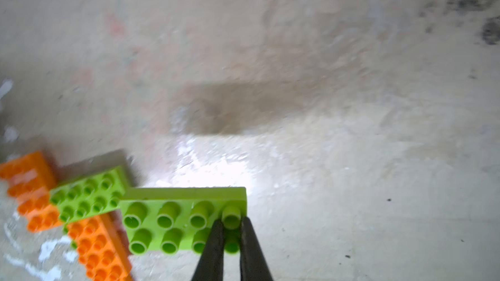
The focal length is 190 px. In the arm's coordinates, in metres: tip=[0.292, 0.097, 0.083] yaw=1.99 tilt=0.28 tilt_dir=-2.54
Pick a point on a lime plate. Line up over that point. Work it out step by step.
Lime plate: pixel (171, 215)
Going straight down, the gripper lands at: (235, 165)
Offset right in the picture ~ -0.029 m
Offset up in the picture ~ 0.007 m, ignoring height (the point only appears below the landing spot because of the viewpoint)
Picture right, in the arm's axes = (cos(yaw), sin(yaw)) = (cos(1.99), sin(1.99)) = (-0.407, 0.913)
Picture up, in the arm's axes = (-sin(yaw), cos(yaw)) = (-0.913, -0.407)
Move = offset right * picture right + offset up * picture up = -0.029 * (-0.407, 0.913) + 0.007 * (-0.913, -0.407) = (0.005, -0.029) m
Goal = tip + move = (0.292, 0.097) + (0.005, -0.029) = (0.297, 0.068) m
Distance to move = sqrt(0.005**2 + (-0.029)**2) = 0.029 m
Lined up before moving (within 0.02 m)? 0.029 >= 0.02, so no
